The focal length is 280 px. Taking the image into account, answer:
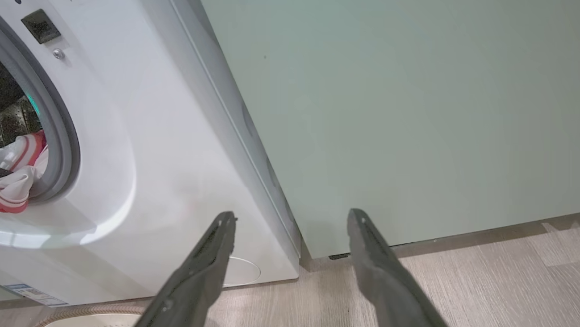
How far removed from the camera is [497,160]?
0.32 metres

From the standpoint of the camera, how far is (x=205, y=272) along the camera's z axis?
0.240 feet

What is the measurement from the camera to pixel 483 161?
0.32 m

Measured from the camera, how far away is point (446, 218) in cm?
38.8

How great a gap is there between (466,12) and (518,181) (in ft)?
0.80

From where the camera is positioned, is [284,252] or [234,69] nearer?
[234,69]

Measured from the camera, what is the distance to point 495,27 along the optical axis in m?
0.22

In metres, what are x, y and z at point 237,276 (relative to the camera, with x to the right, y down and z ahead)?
(-0.094, 0.203, 0.485)

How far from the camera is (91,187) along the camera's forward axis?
1.164 feet

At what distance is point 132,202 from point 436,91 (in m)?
0.36

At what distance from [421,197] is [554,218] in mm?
336

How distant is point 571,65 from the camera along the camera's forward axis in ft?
0.79

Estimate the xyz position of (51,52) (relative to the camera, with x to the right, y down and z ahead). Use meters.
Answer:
(-0.207, -0.097, 0.235)

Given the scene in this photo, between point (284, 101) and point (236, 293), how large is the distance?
0.43 metres

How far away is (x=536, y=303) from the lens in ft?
1.29

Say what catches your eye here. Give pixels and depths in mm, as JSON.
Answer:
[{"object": "washing machine", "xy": [164, 140], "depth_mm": 277}]

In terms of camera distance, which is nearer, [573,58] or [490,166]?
[573,58]

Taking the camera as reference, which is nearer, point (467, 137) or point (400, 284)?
point (400, 284)
